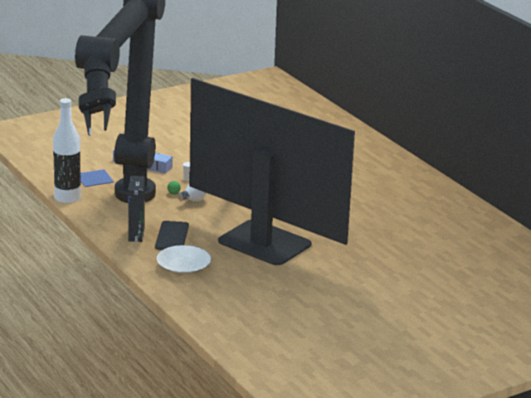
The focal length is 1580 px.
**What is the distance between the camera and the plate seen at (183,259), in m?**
4.24 m

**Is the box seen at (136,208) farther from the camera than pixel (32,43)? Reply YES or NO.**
NO

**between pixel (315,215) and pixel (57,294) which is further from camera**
pixel (57,294)

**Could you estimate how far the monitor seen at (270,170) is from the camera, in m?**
4.20 m

